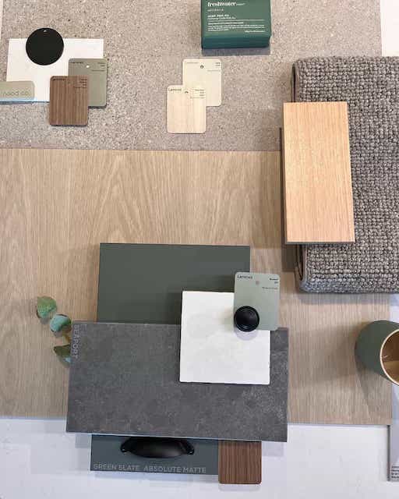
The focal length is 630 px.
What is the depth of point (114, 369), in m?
0.815
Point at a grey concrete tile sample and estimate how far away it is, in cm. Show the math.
Location: (156, 392)
Edge pixels: (70, 372), (285, 409)
Span in pixels = √((285 − 70)² + (409 − 372)²) = 218 px
Actual span ≈ 28.1 cm
Distance from the camera = focal length × actual span / span in pixels = 630 × 28.1 / 218 = 81.2 cm
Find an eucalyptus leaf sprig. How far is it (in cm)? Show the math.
Location: (55, 324)
Edge pixels: (43, 296), (70, 361)
Span in pixels = √((70 − 43)² + (361 − 296)²) = 70 px
Actual span ≈ 9.9 cm
Distance from the camera = focal length × actual span / span in pixels = 630 × 9.9 / 70 = 89.1 cm
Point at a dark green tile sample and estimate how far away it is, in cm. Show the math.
Location: (158, 291)
Edge pixels: (146, 470), (167, 245)
Span in pixels = √((167 − 146)² + (470 − 245)²) = 226 px
Actual span ≈ 30.7 cm
Distance from the camera = focal length × actual span / span in pixels = 630 × 30.7 / 226 = 85.6 cm
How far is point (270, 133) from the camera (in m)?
0.935
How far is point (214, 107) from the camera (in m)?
0.943
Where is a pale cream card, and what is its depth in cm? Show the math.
Location: (204, 77)
Edge pixels: (191, 59), (220, 104)
Span in pixels = √((220 − 191)² + (104 − 59)²) = 54 px
Actual span ≈ 8.0 cm
Distance from the camera = focal length × actual span / span in pixels = 630 × 8.0 / 54 = 93.3 cm
